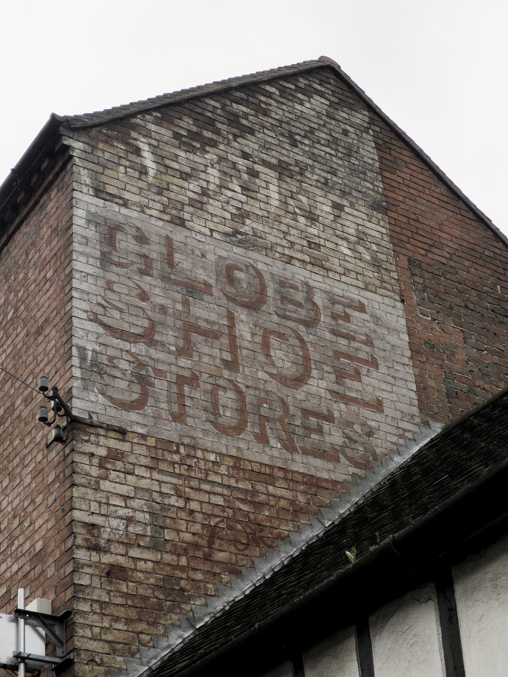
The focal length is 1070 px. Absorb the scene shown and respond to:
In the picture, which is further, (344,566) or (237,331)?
(237,331)

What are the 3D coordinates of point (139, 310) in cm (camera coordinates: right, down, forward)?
(-121, -29, 1134)

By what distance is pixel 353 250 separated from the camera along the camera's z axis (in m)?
13.7

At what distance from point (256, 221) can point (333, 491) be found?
135 inches

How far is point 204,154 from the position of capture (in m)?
13.0

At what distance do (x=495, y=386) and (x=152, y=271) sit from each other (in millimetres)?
5125

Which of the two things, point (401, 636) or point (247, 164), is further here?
point (247, 164)

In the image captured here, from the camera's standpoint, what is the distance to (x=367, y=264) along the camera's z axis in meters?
13.7

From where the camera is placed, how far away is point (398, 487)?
1005cm

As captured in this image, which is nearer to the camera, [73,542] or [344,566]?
[344,566]

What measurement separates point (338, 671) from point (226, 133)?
7.79 meters

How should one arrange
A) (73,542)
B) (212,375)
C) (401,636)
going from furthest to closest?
1. (212,375)
2. (73,542)
3. (401,636)

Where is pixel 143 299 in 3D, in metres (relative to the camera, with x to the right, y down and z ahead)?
(-1.18, -0.41, 11.44)

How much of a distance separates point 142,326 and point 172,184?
80.9 inches

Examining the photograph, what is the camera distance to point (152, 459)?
1053cm

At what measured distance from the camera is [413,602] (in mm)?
7082

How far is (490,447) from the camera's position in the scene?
8.52 m

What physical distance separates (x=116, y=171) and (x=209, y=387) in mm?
2721

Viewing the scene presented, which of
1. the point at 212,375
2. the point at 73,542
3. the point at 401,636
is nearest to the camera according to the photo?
the point at 401,636

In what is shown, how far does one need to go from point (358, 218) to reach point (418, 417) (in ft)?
9.32

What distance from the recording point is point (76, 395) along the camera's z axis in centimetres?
1036

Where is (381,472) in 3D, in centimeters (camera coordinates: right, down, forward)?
(145, 152, 1216)

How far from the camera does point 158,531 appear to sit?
33.5 feet
